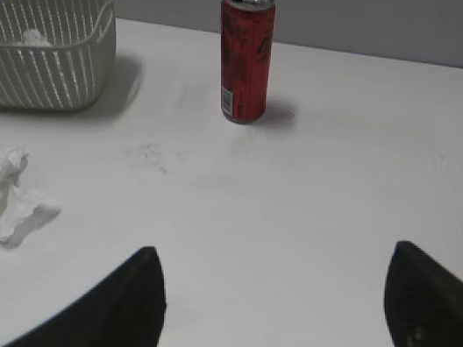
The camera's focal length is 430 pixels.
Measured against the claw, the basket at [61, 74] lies left.
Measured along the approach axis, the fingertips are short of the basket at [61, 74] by 14.6 inches.
